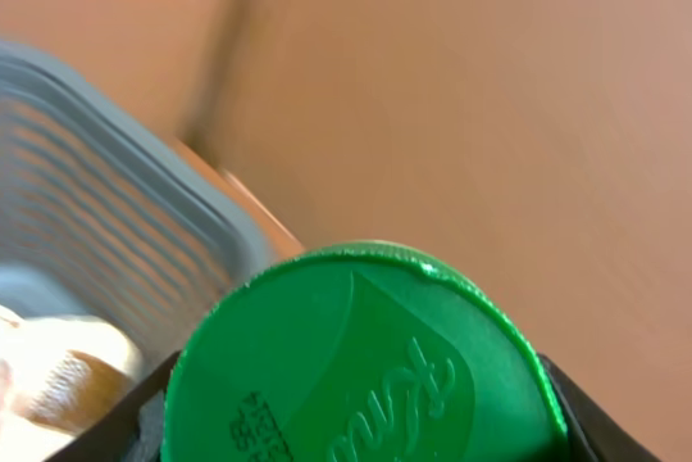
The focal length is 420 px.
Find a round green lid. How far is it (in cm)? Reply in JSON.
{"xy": [355, 361], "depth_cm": 6.9}
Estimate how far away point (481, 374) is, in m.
0.067
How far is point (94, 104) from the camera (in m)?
0.354
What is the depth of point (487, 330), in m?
0.069
